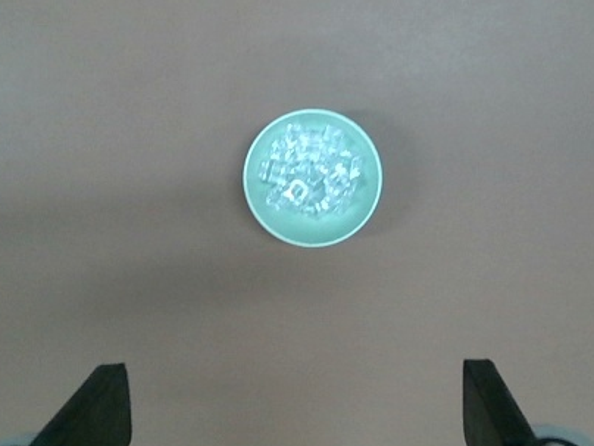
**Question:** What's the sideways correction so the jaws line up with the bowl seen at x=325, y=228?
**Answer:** 0.6 cm to the right

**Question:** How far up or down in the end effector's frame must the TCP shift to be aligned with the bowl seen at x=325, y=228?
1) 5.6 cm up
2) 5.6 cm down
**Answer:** 2)

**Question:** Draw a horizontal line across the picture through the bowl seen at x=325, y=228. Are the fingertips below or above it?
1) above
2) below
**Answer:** 2)

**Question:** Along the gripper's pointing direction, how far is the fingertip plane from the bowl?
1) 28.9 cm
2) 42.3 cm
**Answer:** 2)

